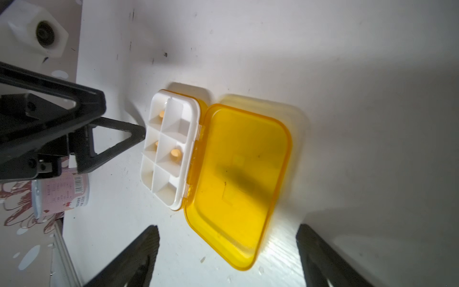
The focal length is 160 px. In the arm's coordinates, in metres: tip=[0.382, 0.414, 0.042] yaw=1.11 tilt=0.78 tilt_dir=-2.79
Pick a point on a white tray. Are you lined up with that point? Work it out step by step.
White tray: at (171, 149)
Going straight down, the gripper lands at: (250, 218)
Error right in the image ≈ -0.075 m
Error up in the image ≈ 0.046 m
Image right, in the arm's axes = (cos(yaw), sin(yaw)) = (cos(1.11), sin(1.11)) = (0.445, 0.896)
Image up, in the arm's axes = (-sin(yaw), cos(yaw)) = (-0.896, 0.445)
Move = error right × image right + error up × image up = -0.075 × (0.445, 0.896) + 0.046 × (-0.896, 0.445) = (-0.075, -0.047) m
New position = tip + move = (0.382, 0.414) + (-0.075, -0.047) = (0.307, 0.367) m
Distance to move = √((-0.075)² + (-0.047)²) = 0.089 m
Lined up (within 0.02 m)? 0.089 ≥ 0.02, so no
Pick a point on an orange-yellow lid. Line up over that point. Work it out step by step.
Orange-yellow lid: at (238, 183)
Going straight down, the gripper lands at: (250, 218)
Error right in the image ≈ -0.009 m
Error up in the image ≈ 0.022 m
Image right, in the arm's axes = (cos(yaw), sin(yaw)) = (cos(1.11), sin(1.11)) = (0.445, 0.896)
Image up, in the arm's axes = (-sin(yaw), cos(yaw)) = (-0.896, 0.445)
Move = error right × image right + error up × image up = -0.009 × (0.445, 0.896) + 0.022 × (-0.896, 0.445) = (-0.024, 0.002) m
New position = tip + move = (0.382, 0.414) + (-0.024, 0.002) = (0.358, 0.416) m
Distance to move = √((-0.024)² + 0.002²) = 0.024 m
Lined up before moving (within 0.02 m)? 0.024 ≥ 0.02, so no
